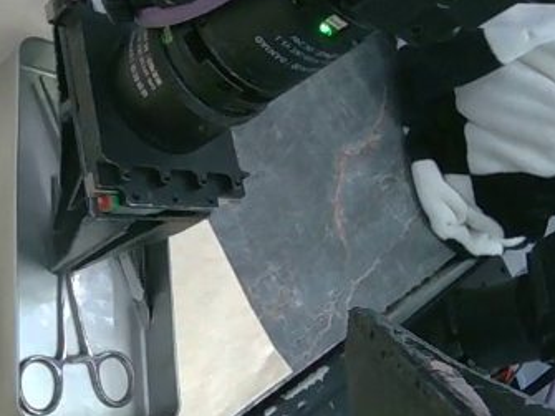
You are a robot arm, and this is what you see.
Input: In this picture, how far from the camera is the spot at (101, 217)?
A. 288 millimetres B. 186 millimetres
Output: A. 288 millimetres
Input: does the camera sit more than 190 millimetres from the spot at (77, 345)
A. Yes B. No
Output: A. Yes
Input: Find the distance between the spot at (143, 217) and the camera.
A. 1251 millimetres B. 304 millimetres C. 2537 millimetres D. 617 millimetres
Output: B. 304 millimetres
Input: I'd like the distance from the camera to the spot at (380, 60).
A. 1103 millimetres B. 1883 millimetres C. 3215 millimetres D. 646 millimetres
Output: D. 646 millimetres
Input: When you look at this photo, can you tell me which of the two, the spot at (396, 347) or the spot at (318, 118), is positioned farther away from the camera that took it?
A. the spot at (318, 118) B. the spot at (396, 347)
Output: A. the spot at (318, 118)
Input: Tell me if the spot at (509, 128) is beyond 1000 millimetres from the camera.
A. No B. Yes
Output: A. No
